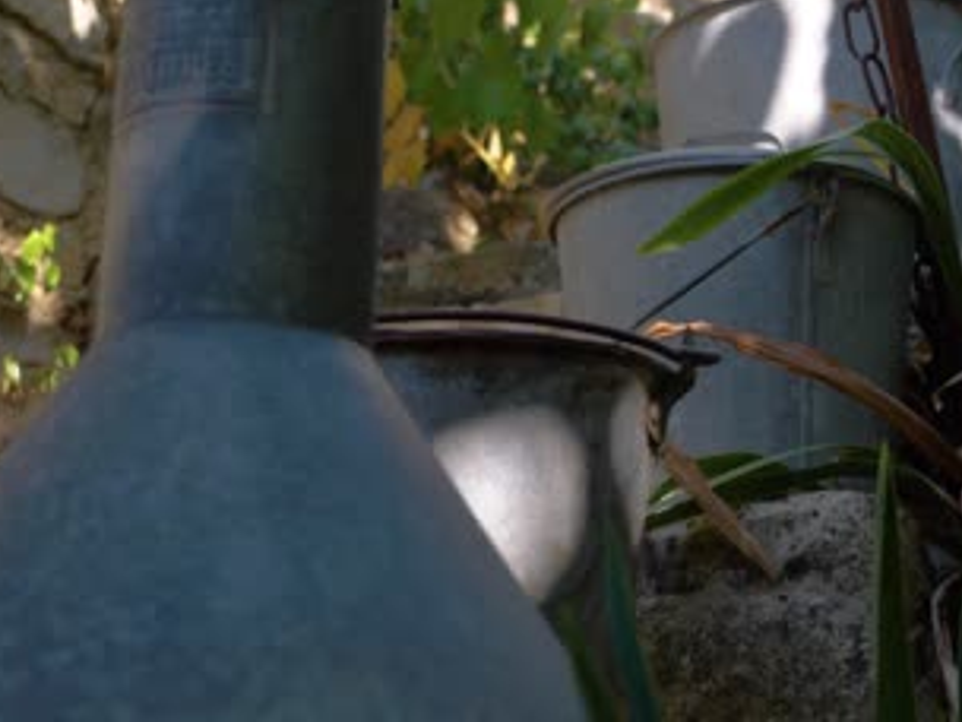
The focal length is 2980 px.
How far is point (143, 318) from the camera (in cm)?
145.4
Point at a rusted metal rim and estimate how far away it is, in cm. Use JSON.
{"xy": [691, 166], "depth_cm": 228.5}
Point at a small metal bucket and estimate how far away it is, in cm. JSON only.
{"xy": [818, 74], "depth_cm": 263.3}
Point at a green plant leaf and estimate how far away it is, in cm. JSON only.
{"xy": [935, 232], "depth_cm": 219.4}
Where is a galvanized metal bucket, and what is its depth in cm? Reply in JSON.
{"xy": [754, 289], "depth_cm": 227.6}
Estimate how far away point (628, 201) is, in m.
2.333
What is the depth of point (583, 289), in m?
2.373
